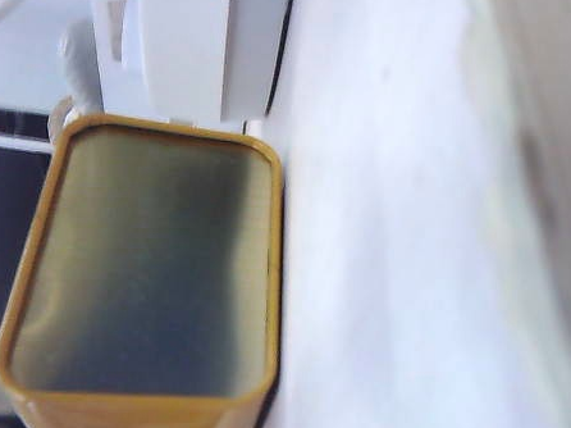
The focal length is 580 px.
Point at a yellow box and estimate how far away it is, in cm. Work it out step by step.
Pixel: (150, 322)
Edge pixels: (8, 302), (278, 341)
Size in the image = √((278 − 8)² + (341 − 302)²) = 273 px
Physical size ≈ 5.9 cm
Depth = focal length × physical size ÷ size in the image = 580 × 5.9 ÷ 273 = 12.5 cm
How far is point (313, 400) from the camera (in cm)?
10.3
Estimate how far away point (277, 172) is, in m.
0.17
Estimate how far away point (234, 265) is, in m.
0.15
